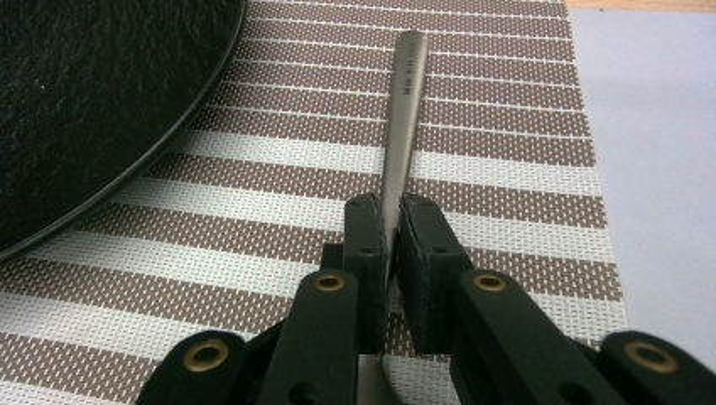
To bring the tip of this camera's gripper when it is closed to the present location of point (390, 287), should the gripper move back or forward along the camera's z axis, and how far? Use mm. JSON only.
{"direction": "back", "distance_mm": 21}

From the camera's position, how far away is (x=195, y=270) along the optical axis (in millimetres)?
112

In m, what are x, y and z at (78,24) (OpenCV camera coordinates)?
(-0.119, -0.076, 0.156)

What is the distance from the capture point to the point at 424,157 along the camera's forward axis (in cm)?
12.5

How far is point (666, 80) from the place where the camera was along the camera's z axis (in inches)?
5.49

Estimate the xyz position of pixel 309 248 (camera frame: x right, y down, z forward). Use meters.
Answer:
(-0.015, 0.015, 0.114)

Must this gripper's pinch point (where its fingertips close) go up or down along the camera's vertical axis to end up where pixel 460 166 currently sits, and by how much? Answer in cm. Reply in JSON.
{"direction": "up", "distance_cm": 1.9}

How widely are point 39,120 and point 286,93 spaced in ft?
0.294

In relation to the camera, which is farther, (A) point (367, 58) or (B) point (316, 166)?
(A) point (367, 58)

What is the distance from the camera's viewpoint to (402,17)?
16.4 cm

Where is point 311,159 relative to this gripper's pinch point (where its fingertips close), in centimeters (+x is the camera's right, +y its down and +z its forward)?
(-2.5, -2.1, 1.7)

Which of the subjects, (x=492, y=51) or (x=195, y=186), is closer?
(x=195, y=186)

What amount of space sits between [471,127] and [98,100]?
0.137 m

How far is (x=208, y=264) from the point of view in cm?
11.3

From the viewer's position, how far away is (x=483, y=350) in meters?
0.056

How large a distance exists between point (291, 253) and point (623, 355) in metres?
0.085

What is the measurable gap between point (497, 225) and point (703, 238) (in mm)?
61

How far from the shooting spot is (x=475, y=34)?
15.7 centimetres

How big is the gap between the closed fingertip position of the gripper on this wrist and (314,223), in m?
0.023

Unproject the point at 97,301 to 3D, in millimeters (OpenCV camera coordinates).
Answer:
(-78, 30, 109)

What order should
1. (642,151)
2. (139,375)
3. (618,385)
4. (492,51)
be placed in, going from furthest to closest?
(492,51)
(642,151)
(139,375)
(618,385)

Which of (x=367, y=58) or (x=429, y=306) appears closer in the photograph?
(x=429, y=306)

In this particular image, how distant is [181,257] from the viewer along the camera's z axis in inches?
4.50

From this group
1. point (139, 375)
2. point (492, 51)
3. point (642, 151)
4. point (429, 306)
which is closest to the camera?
point (429, 306)

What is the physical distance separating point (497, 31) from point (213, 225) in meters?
0.139

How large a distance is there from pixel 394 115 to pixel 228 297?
0.080 metres

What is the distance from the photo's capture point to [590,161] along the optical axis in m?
0.124
